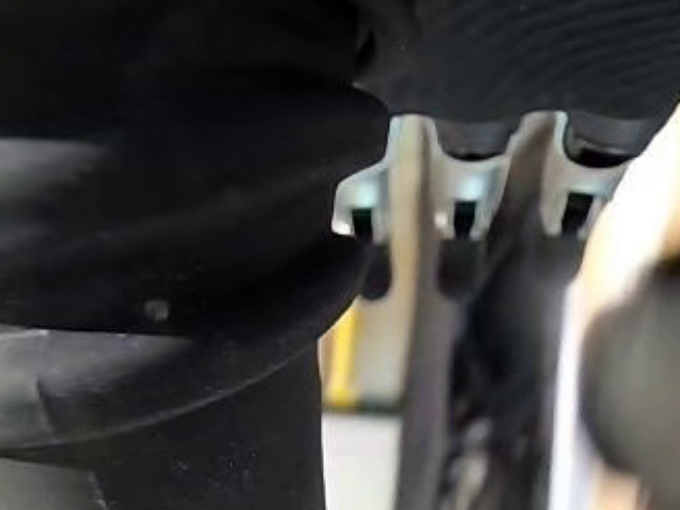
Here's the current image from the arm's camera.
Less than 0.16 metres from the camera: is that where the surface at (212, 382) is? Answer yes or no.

yes

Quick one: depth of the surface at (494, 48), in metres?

0.081 metres

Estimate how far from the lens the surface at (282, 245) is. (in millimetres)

72 millimetres

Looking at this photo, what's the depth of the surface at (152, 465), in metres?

0.072 metres

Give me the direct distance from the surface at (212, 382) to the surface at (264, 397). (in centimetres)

1.1 centimetres

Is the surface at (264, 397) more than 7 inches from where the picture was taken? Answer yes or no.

no

